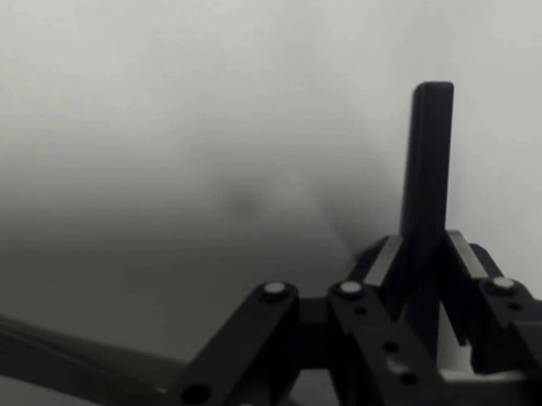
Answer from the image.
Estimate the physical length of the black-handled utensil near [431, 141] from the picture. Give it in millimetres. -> Looks like 58 mm.
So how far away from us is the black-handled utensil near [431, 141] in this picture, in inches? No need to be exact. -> Roughly 6 in from the viewpoint.
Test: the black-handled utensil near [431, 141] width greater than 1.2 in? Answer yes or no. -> No.
